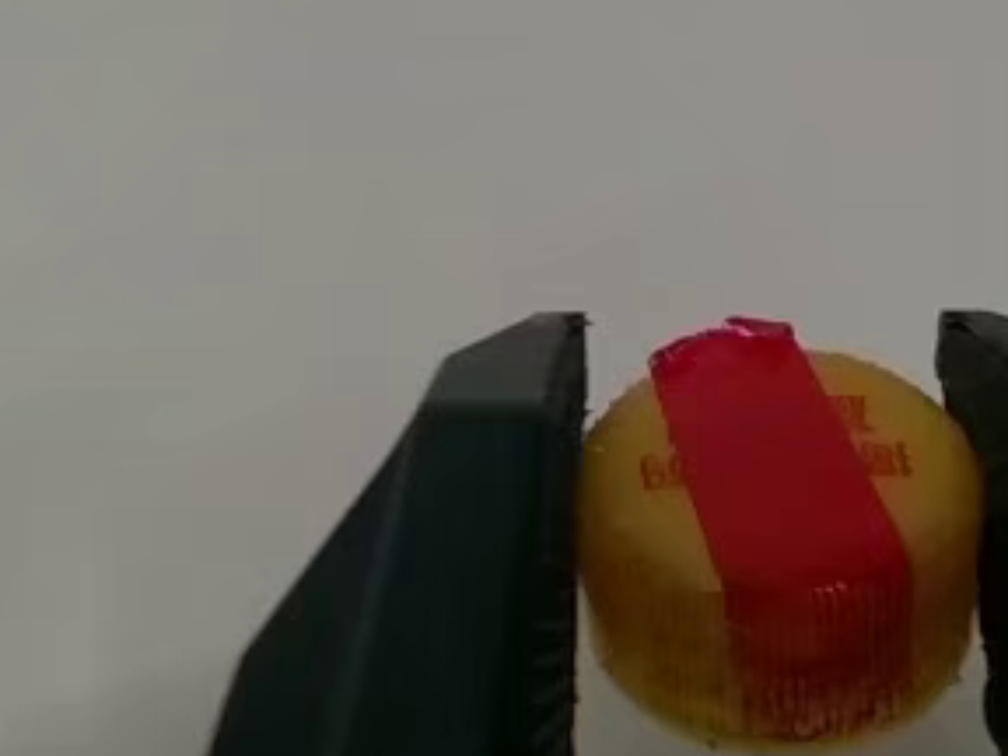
Which way sideways should the red tape strip at pixel column 806, row 551 move so that it sits halfway across the photo horizontally?

left

From what you can see, is the red tape strip at pixel column 806, row 551 narrow enough to fit between fingers opened to 2.1 centimetres? True or false?

True.

